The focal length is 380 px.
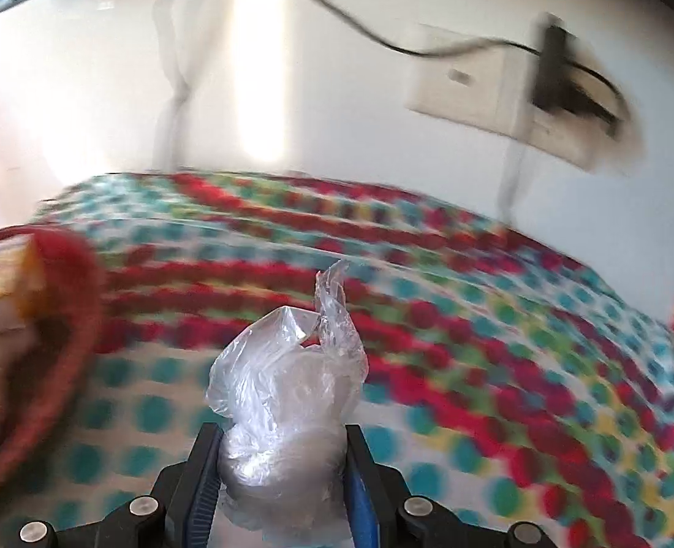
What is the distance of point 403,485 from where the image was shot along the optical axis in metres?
0.080

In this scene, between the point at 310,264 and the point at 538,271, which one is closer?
the point at 310,264

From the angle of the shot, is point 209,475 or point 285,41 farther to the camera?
point 285,41

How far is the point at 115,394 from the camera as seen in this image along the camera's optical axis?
191 mm

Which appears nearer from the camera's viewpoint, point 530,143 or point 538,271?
point 530,143

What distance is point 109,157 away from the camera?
466mm

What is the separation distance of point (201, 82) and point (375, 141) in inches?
8.02

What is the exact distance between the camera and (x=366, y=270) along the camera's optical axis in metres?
0.312

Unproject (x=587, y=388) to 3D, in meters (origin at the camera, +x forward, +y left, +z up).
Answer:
(0.234, -0.197, -0.076)

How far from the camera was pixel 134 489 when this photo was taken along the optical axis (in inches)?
5.65

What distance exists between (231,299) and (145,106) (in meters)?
0.317

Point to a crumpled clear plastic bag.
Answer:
[282,377]

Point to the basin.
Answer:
(62, 352)

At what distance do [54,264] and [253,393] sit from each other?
0.987 ft

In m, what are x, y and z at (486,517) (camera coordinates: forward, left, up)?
(0.157, -0.085, -0.121)

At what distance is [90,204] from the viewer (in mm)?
382

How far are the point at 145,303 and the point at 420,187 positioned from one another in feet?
0.903

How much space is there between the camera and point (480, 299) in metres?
0.298

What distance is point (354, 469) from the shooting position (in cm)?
8.6
